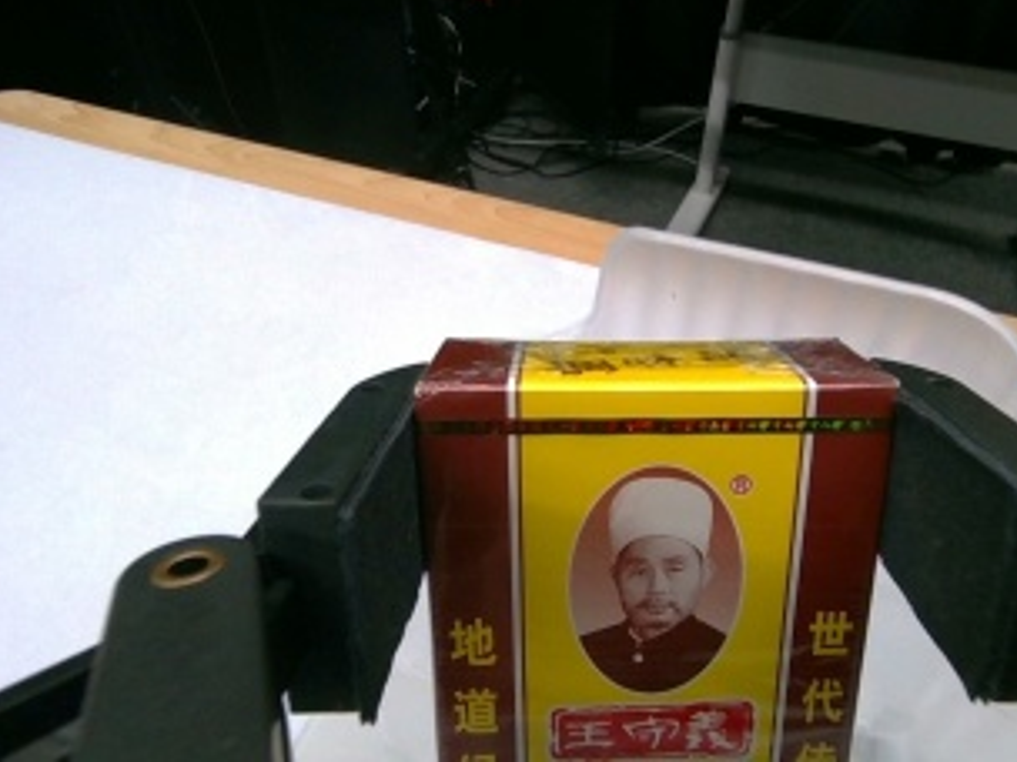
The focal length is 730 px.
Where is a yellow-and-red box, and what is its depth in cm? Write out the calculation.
Pixel: (654, 469)
Edge pixels: (429, 551), (874, 551)
Apparent span = 874 - 429 = 445 px
Physical span: about 5.5 cm
Depth = focal length * physical span / apparent span = 730 * 5.5 / 445 = 9.0 cm
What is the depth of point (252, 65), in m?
1.347
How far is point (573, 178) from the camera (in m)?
1.779
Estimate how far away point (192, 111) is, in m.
1.379
